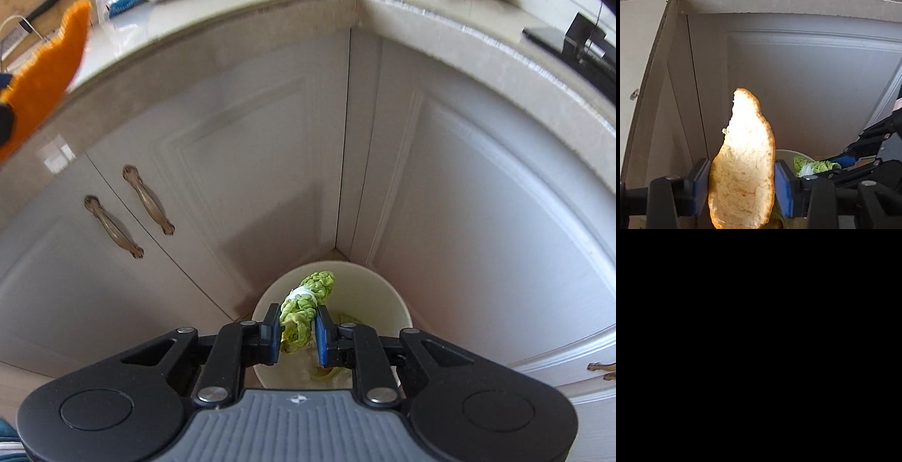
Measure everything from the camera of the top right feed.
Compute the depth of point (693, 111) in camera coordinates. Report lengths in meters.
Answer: 0.700 meters
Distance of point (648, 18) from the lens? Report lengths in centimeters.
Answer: 30.5 centimeters
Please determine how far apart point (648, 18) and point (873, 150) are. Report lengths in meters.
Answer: 0.316 meters
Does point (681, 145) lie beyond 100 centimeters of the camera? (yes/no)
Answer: no
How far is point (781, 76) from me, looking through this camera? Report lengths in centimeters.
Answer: 61.0 centimeters
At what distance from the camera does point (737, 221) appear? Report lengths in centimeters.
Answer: 13.2 centimeters
